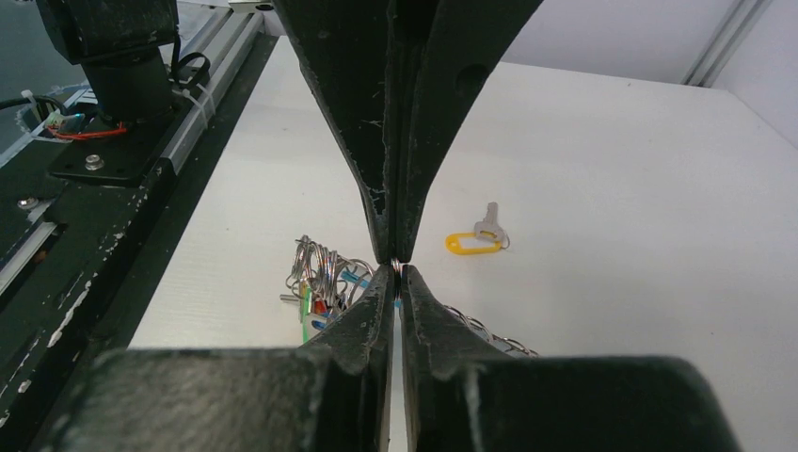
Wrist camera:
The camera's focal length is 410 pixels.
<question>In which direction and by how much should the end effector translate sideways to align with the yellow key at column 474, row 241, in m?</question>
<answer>right: 0.063</answer>
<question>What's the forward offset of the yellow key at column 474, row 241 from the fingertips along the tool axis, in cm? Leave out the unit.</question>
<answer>12.4</answer>
